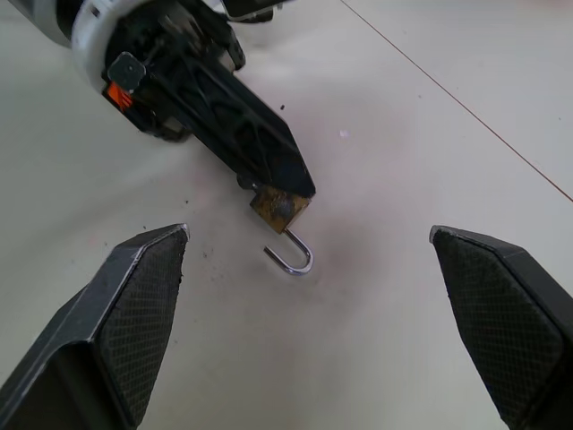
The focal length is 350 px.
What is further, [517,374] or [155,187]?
[155,187]

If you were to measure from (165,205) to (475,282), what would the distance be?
14.3 cm

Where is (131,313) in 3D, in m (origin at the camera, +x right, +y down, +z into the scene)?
(-0.029, 0.019, 0.067)

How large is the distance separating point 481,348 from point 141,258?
76 millimetres

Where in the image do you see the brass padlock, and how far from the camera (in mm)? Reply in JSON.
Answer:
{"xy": [279, 206], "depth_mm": 172}

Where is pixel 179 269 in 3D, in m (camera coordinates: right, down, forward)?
(-0.028, 0.015, 0.097)

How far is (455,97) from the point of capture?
261mm

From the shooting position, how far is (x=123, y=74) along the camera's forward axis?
12.9 centimetres

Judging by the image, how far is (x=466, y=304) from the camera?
0.084m

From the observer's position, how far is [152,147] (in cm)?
19.1

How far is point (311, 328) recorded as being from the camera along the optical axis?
15.4 cm

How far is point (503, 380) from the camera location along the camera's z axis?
7.0 centimetres

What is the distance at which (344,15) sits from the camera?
28.5 centimetres

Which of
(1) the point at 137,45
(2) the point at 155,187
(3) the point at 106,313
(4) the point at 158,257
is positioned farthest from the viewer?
(2) the point at 155,187

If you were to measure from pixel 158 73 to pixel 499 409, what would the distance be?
143 millimetres

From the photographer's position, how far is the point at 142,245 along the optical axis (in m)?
0.076

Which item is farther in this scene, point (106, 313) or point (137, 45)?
point (137, 45)

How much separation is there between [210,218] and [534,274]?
13.8 centimetres
